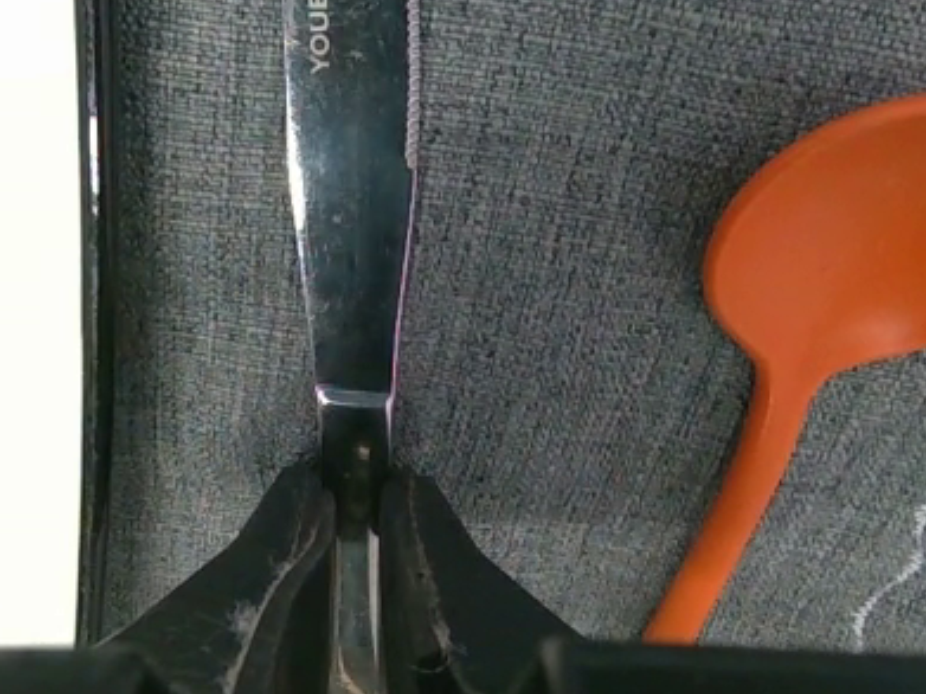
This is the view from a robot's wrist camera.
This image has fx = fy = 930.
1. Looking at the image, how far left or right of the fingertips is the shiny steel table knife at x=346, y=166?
Left: 0.1 cm.
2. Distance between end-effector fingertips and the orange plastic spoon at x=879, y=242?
About 8.2 cm.
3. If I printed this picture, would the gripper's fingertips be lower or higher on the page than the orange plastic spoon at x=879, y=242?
Lower.
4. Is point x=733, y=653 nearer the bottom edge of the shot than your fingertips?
Yes.
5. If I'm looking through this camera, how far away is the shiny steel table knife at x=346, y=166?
About 11.8 cm.
